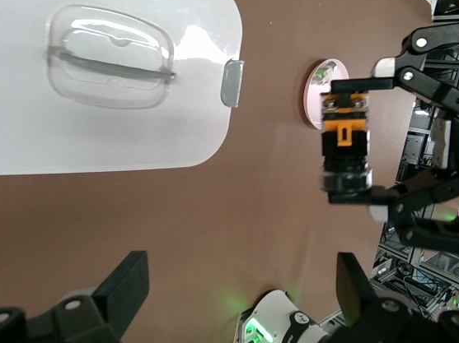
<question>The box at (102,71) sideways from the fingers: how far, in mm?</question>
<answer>150 left</answer>
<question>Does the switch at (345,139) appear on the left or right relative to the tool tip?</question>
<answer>right</answer>
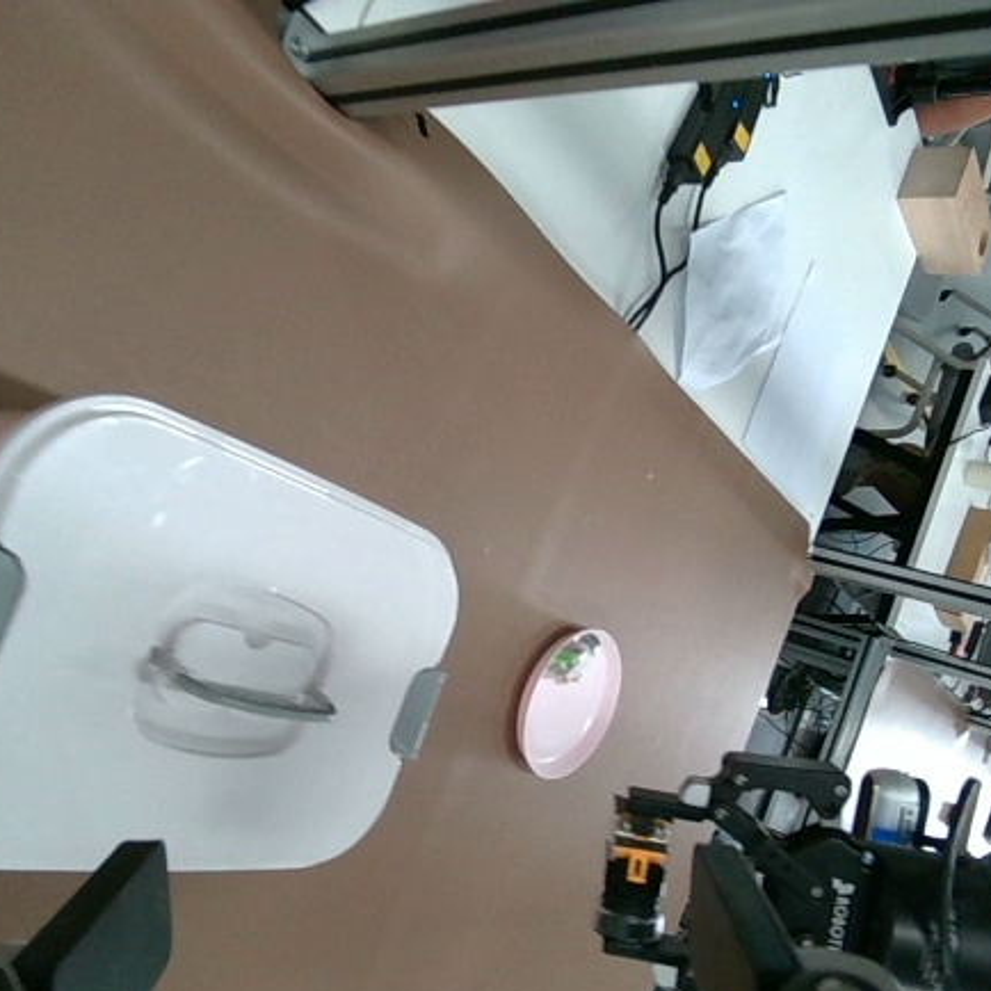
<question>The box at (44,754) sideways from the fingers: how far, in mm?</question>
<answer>199 left</answer>
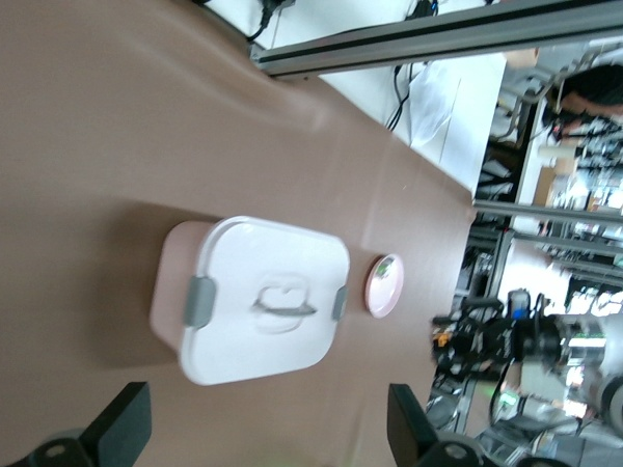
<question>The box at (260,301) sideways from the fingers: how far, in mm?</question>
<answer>40 left</answer>
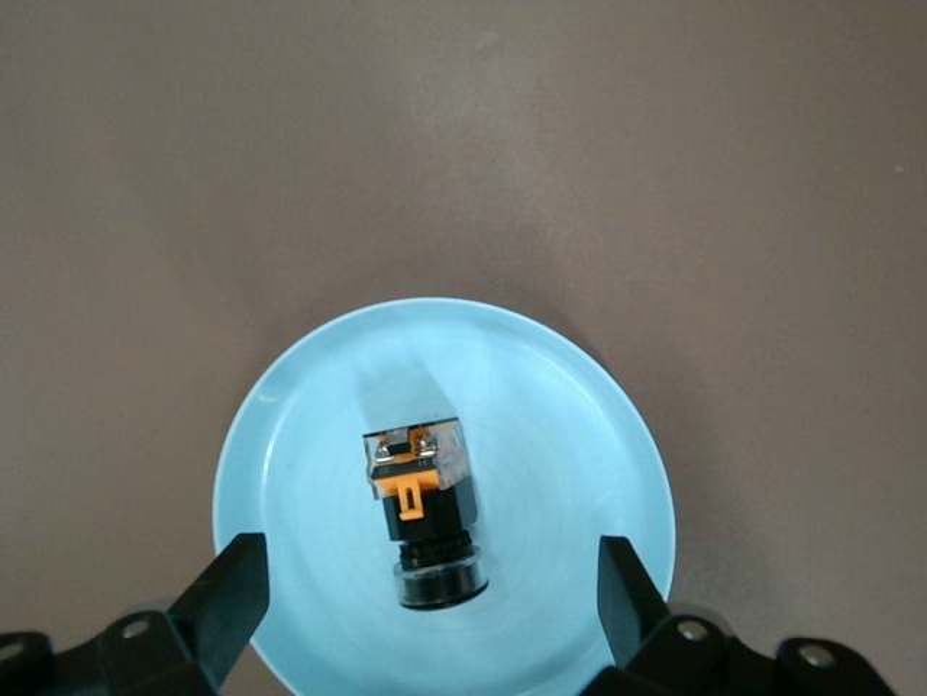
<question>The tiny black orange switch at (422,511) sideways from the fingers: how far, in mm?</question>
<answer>6 left</answer>
